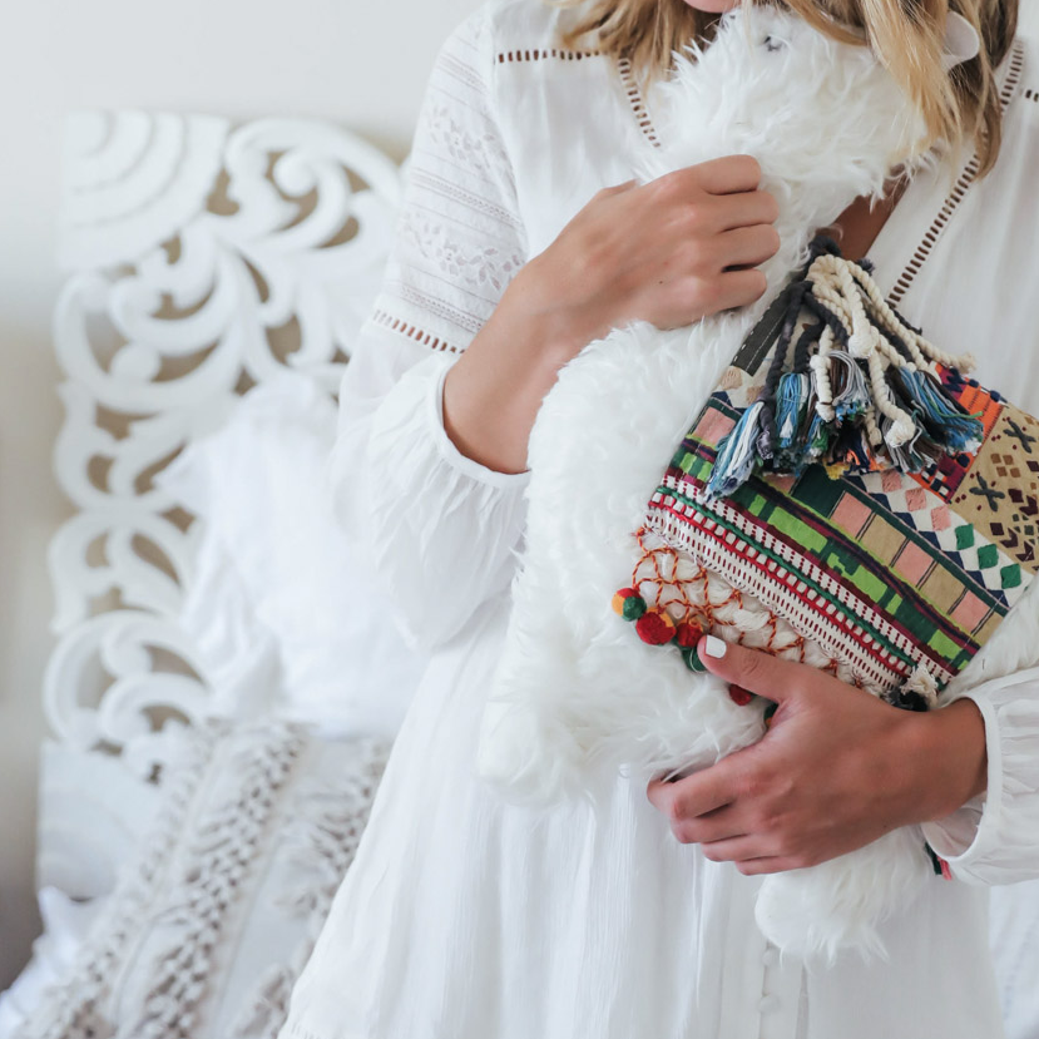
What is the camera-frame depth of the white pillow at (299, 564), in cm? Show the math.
Edges: (272, 378), (389, 738)
Actual span across the line of sight ~ 40.8 cm
Apparent span = sqrt((389 - 272)**2 + (738 - 378)**2) = 379 px
Focal length ~ 1650 px
Distance from the camera = focal length * actual span / apparent span = 1650 * 40.8 / 379 = 177.6 cm
